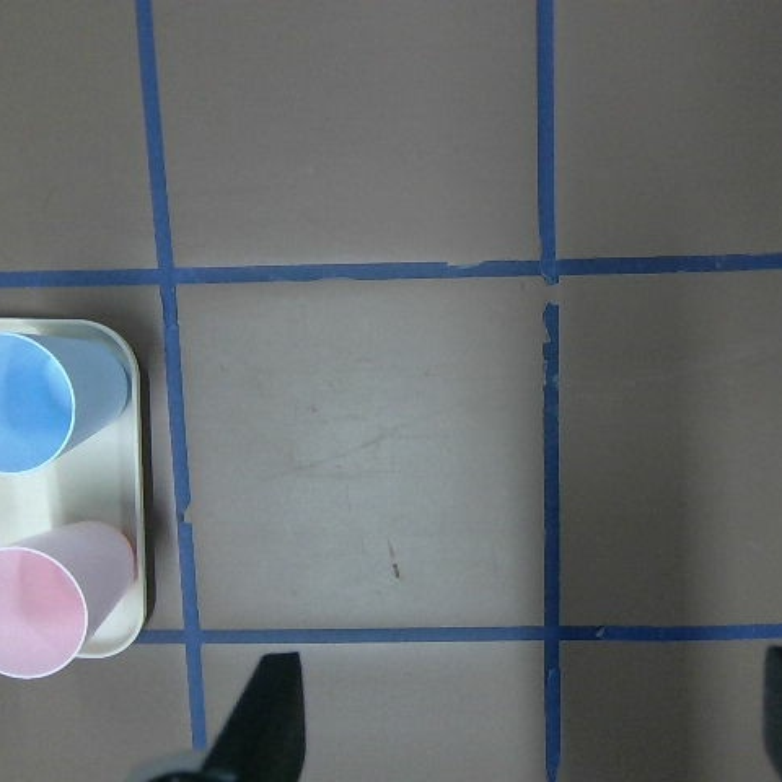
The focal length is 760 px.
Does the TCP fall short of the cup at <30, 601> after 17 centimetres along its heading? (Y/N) Y
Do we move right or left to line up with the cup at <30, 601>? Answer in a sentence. Aligning the TCP with the cup at <30, 601> requires a shift to the left.
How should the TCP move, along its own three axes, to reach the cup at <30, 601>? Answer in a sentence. The TCP reaches the cup at <30, 601> after a tool-frame translation of 28.6 centimetres left, 10.5 centimetres down and 29.2 centimetres forward.
